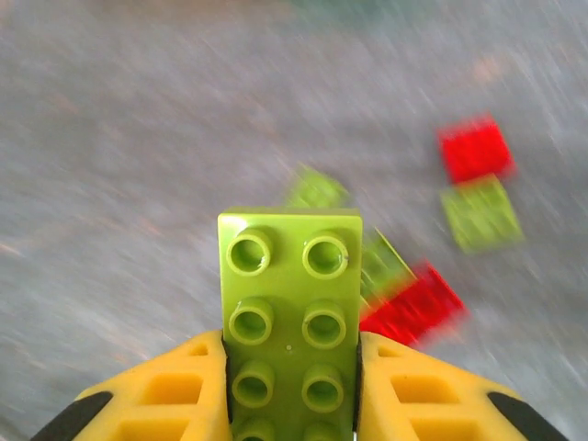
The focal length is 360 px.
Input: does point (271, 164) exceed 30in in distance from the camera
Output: no
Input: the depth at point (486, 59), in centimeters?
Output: about 23.3cm
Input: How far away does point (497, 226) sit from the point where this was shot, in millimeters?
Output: about 193mm
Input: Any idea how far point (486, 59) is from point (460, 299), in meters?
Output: about 0.157m
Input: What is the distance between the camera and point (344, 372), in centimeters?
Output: about 8.1cm
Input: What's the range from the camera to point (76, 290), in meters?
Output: about 0.297m
